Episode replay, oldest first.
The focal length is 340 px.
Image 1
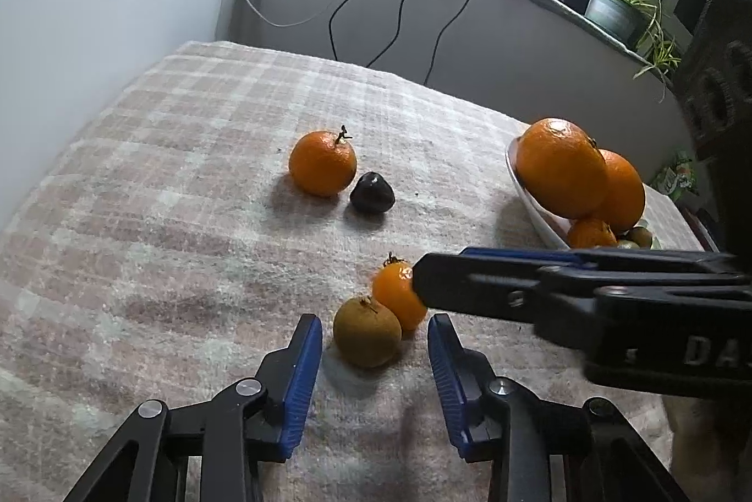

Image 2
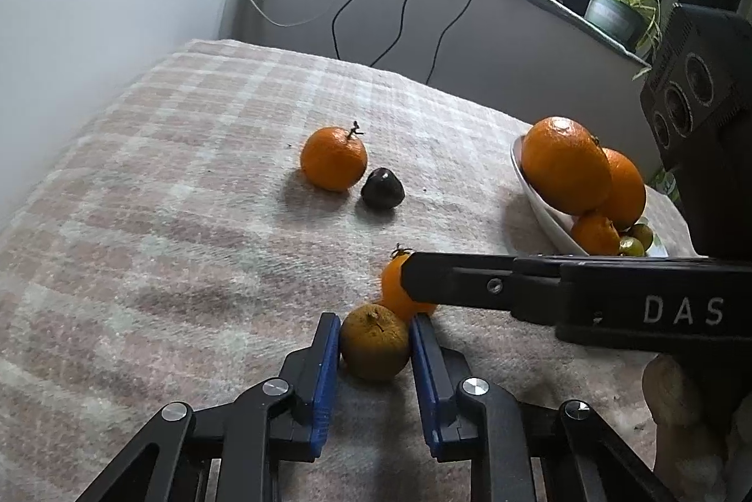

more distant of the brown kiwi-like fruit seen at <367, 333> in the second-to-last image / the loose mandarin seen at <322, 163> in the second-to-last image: The loose mandarin
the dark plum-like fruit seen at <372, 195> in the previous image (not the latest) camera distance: 18 cm
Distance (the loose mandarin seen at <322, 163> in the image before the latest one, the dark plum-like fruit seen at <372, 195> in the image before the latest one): 3 cm
